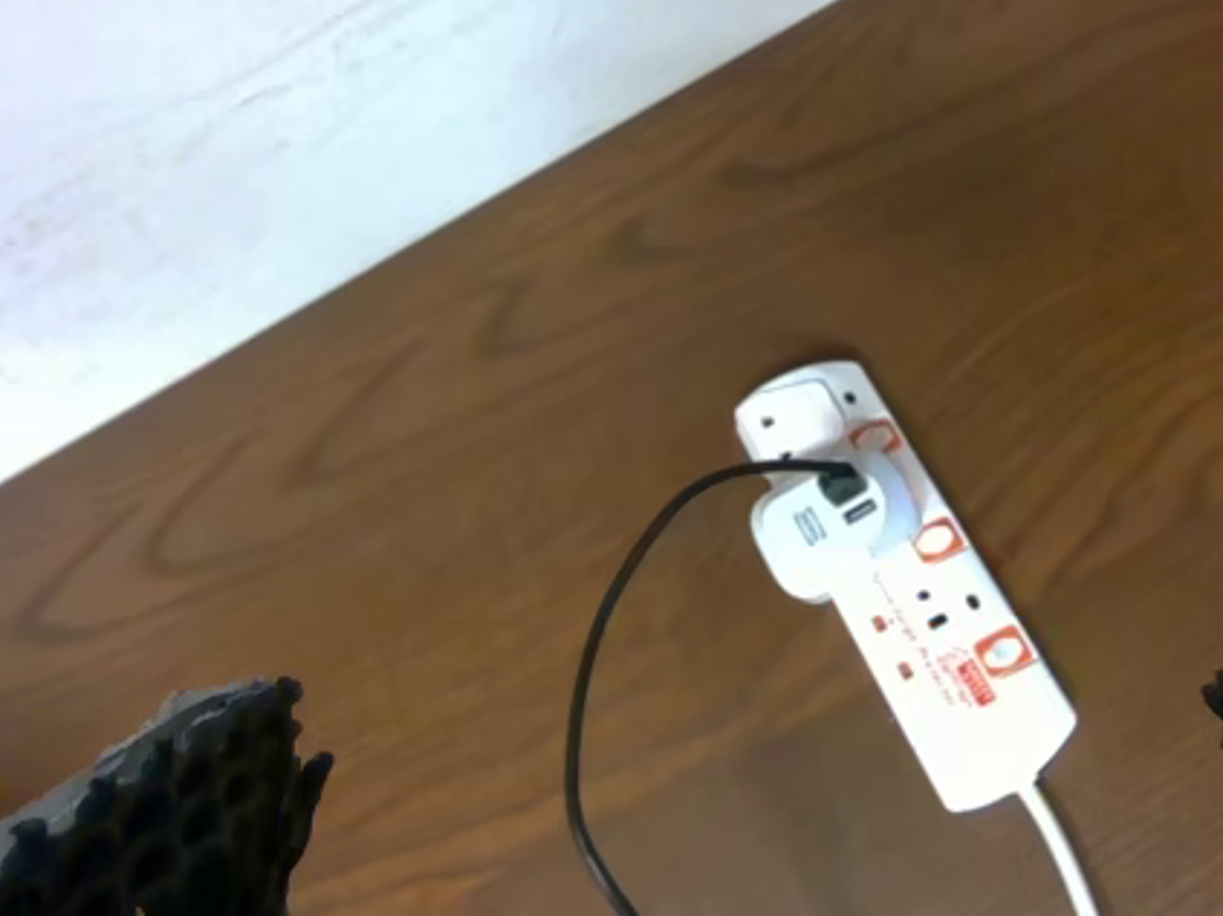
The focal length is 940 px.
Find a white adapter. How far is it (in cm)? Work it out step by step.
Position in the image: (863, 538)
Endpoints: (876, 680), (1004, 602)
Size in pixels = √((1004 − 876)² + (680 − 602)²) = 150 px
True size ≈ 6.5 cm
Depth = focal length × true size / size in pixels = 940 × 6.5 / 150 = 40.7 cm
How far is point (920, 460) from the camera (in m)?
0.452
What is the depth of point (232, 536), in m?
0.538
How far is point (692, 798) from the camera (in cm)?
42.6
